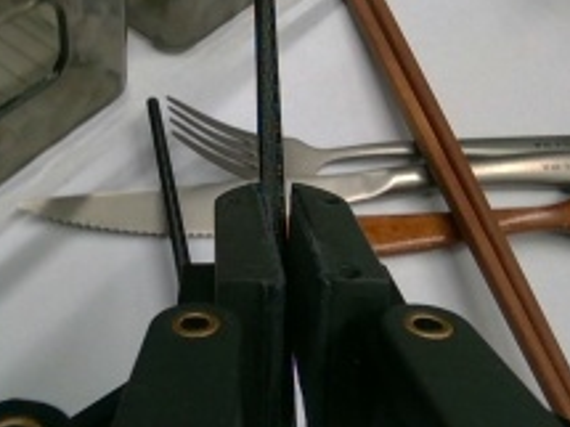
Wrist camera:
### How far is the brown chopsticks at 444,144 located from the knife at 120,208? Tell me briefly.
Best guess: 12 centimetres.

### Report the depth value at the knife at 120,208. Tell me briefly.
Somewhere near 19 centimetres.

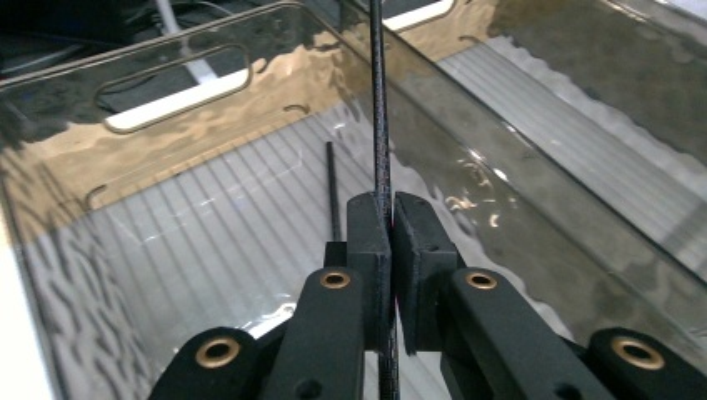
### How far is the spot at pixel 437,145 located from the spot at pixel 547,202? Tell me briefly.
Best guess: 5 centimetres.

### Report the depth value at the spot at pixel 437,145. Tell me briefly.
Somewhere near 17 centimetres.

